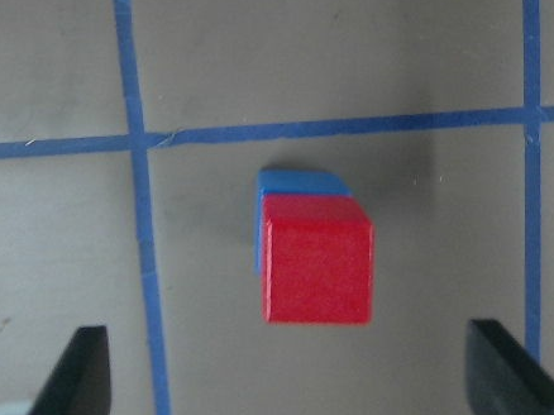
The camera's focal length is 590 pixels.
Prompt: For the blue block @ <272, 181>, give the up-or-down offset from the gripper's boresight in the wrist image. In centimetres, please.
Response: Seen from the wrist camera, the blue block @ <272, 181> sits off the gripper axis vertically, at 0.7 cm up.

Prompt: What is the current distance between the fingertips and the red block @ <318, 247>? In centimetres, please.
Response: Measured from the fingertips, the red block @ <318, 247> is 10.4 cm away.

